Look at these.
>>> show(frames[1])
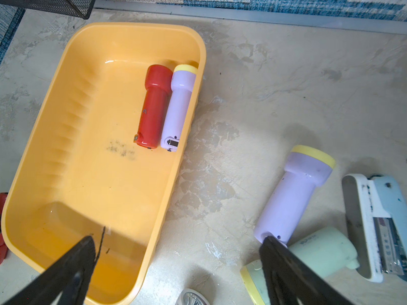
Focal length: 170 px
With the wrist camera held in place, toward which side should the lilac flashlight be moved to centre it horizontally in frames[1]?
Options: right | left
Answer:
left
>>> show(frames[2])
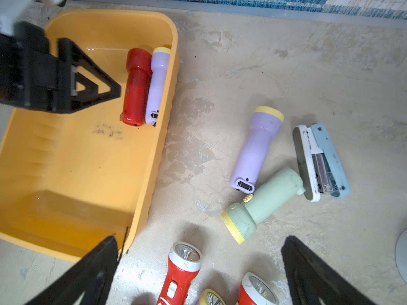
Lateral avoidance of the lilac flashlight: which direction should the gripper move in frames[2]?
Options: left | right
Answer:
left
